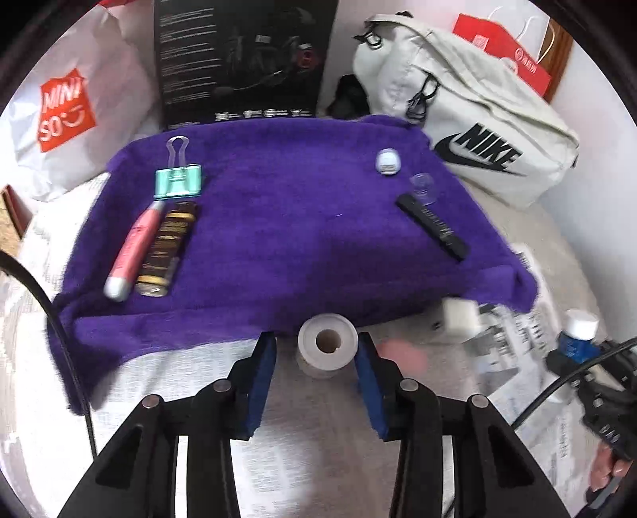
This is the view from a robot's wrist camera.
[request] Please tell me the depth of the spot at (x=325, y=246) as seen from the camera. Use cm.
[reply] 17.2 cm
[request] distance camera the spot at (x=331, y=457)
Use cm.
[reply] 10.6 cm
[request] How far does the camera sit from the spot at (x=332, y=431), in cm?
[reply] 11.4 cm
